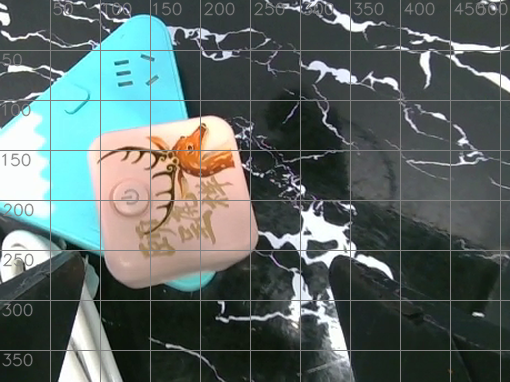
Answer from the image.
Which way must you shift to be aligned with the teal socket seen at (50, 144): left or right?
left
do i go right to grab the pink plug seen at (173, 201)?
No
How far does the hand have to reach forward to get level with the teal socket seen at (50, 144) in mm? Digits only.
85
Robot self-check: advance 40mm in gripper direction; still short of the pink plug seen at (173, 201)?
No
